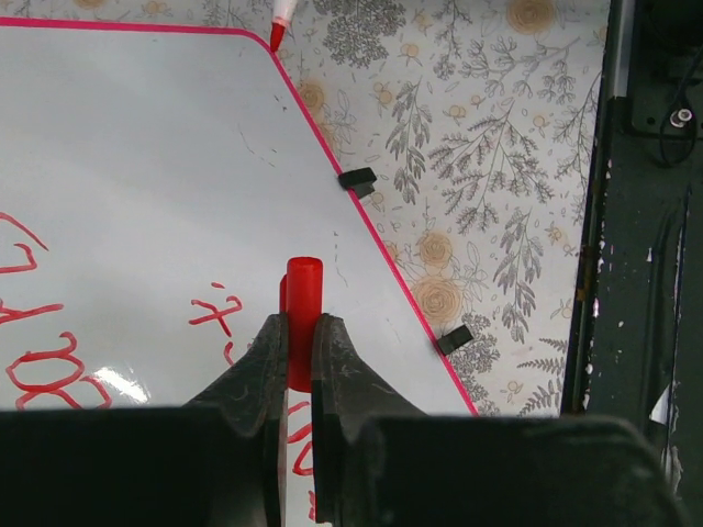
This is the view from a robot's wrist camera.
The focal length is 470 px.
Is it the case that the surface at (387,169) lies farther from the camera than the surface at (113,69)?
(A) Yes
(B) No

A

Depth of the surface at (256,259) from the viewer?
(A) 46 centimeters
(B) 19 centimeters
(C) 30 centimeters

C

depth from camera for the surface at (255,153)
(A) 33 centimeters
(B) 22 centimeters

A

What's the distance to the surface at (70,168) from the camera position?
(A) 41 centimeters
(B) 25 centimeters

B

